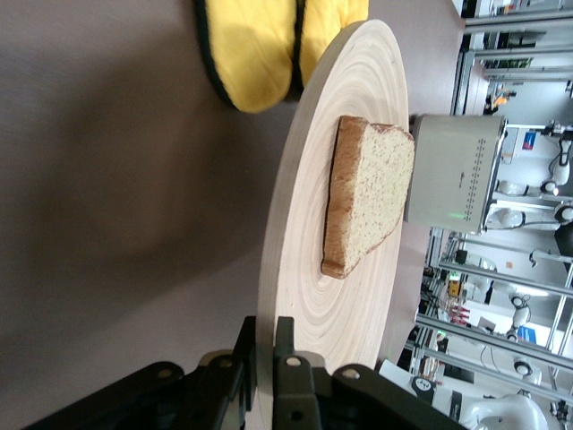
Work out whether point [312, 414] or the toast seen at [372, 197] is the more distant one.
toast seen at [372, 197]

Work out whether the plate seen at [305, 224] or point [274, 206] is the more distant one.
plate seen at [305, 224]

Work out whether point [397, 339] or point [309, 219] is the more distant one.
point [397, 339]

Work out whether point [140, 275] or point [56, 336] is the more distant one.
point [140, 275]

